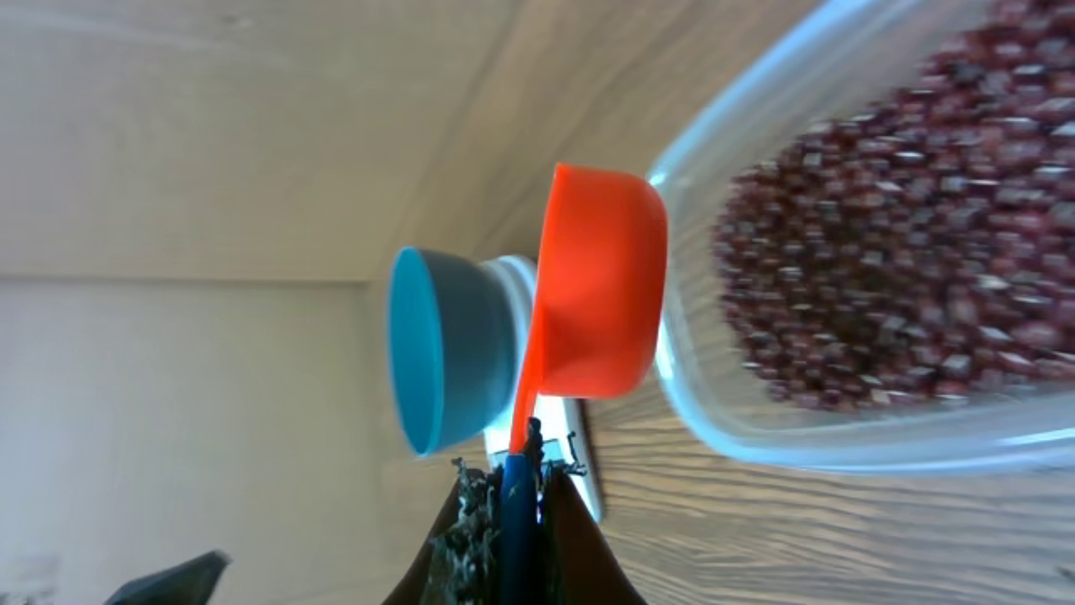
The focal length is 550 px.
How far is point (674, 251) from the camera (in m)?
0.215
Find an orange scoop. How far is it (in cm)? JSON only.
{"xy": [592, 343], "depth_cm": 12.5}
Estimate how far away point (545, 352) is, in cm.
12.4
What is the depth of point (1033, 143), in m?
0.131
